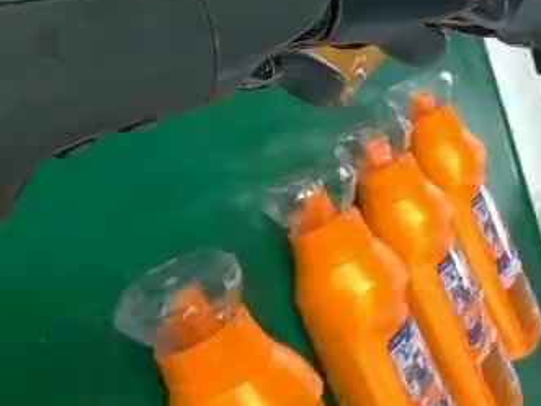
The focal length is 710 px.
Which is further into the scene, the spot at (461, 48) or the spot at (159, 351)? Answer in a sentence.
The spot at (461, 48) is the farther one.
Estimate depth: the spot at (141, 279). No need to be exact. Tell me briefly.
Approximately 40 cm.
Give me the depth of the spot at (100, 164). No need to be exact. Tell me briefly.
Close to 40 cm.
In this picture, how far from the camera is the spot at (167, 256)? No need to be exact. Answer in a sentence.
It's roughly 42 cm from the lens.
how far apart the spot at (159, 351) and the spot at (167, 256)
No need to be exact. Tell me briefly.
Best guess: 6 cm.
